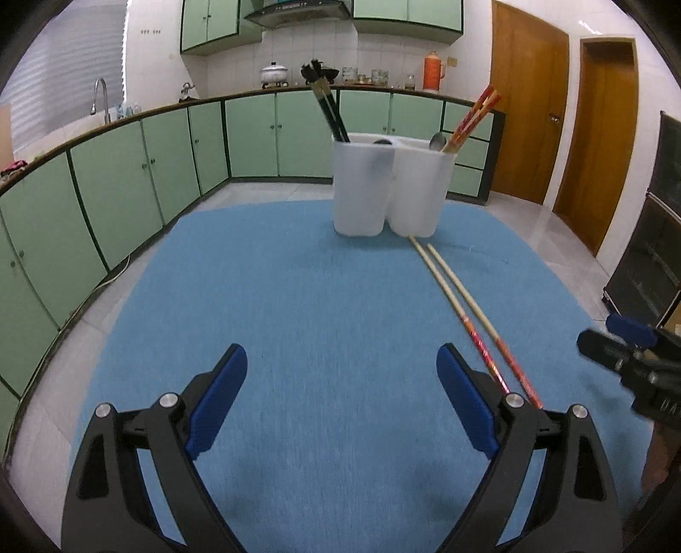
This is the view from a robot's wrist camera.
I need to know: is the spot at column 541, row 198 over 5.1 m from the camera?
no
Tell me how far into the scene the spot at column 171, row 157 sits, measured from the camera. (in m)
1.260 m
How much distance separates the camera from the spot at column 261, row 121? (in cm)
169.6 cm
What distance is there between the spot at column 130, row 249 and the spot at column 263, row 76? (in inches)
65.7 in
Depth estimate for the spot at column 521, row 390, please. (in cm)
16.4 cm
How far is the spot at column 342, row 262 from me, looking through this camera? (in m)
0.293 m
